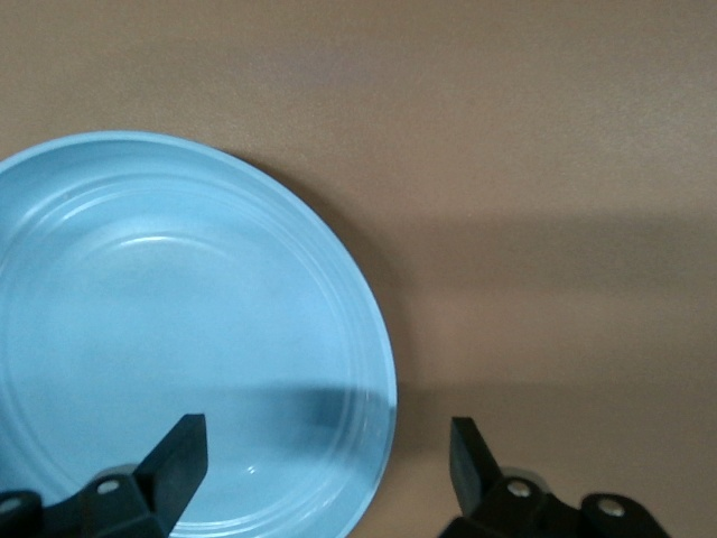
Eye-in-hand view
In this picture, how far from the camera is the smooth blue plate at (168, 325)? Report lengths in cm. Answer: about 18.6 cm
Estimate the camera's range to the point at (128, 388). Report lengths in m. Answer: about 0.192 m
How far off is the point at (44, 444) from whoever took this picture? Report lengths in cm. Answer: about 19.9 cm
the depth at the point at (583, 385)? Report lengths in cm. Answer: about 18.0 cm
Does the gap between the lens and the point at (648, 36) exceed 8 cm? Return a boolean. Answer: true
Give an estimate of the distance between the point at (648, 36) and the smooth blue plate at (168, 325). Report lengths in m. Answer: about 0.219 m
